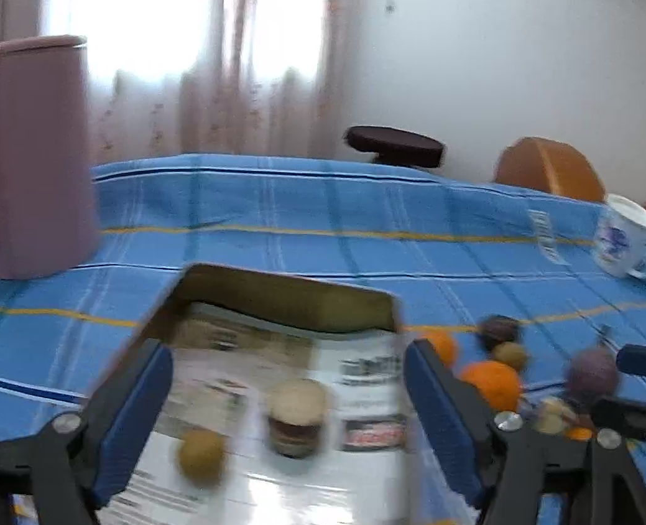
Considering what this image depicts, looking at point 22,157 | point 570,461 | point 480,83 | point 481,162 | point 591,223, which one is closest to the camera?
point 570,461

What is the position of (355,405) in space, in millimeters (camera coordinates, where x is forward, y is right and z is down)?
(220, 21, 87)

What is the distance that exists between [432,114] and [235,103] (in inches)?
59.06

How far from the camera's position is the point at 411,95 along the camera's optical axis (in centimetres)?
238.5

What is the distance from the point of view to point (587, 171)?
4.184 ft

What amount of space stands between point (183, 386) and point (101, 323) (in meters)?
0.087

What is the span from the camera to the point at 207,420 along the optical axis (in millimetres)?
195

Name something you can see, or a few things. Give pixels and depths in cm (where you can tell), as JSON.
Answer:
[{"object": "halved dark fruit", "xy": [298, 415], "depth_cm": 17.4}, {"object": "white-and-blue mug", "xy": [627, 238]}, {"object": "small brown-green fruit", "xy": [200, 456], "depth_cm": 15.3}, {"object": "dark stool", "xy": [393, 144], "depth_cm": 204.8}, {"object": "blue checked tablecloth", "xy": [298, 219], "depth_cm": 42.0}, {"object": "gold tin box", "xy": [285, 288], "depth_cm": 25.9}]

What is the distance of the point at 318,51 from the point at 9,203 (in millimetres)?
2168

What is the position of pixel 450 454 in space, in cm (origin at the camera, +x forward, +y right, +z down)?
(7.8, 3.1, 4.5)

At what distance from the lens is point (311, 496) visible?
164mm

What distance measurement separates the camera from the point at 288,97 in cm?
197.1

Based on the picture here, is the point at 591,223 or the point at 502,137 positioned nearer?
the point at 591,223

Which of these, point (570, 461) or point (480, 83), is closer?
point (570, 461)

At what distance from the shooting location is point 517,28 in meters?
1.929

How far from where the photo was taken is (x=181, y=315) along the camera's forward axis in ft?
0.846

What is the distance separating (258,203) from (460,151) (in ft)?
7.733

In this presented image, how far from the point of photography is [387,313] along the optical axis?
0.259 meters
